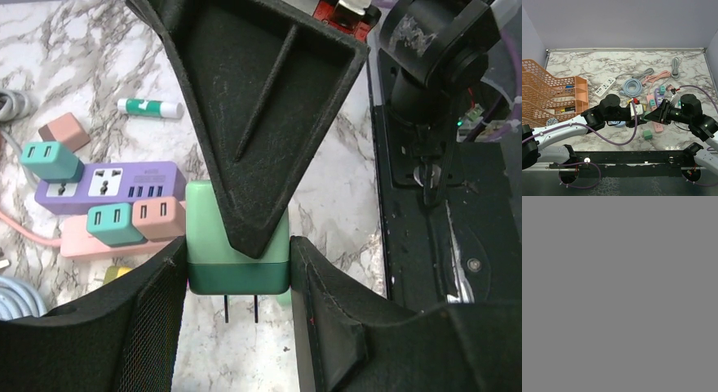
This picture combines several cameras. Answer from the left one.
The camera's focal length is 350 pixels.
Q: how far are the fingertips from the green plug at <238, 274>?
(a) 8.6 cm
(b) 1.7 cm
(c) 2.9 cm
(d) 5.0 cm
b

